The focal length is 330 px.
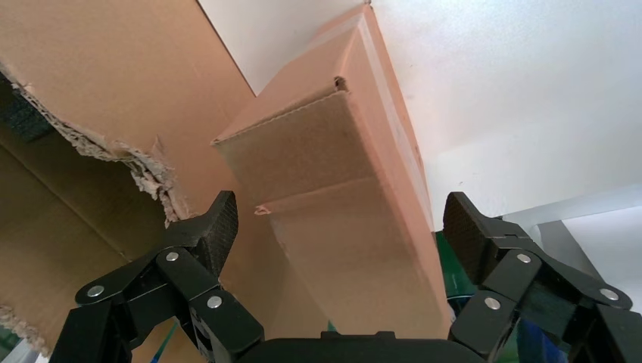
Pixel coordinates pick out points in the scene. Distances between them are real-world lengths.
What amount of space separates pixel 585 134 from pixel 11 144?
67.1 centimetres

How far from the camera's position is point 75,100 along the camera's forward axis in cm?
17.3

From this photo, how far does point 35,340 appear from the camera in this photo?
354mm

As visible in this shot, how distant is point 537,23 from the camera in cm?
30.2

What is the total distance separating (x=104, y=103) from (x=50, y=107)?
0.032 meters

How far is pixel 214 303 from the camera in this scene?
0.086 meters

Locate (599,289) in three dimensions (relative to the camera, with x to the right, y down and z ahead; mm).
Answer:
(79, 30, 93)

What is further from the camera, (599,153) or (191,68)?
(599,153)

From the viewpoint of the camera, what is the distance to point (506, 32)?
310 millimetres

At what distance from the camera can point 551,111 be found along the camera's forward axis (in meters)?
0.361

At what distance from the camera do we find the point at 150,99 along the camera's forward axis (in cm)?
22.5

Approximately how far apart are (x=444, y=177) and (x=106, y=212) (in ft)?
1.532

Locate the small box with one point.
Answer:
(333, 197)

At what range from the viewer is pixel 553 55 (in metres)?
0.321

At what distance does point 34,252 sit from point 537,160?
0.610 metres

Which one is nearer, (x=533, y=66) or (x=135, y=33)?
(x=135, y=33)

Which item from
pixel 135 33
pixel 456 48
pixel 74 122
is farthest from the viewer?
pixel 456 48

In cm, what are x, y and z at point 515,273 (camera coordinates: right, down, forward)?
(5.8, 2.6, 9.8)
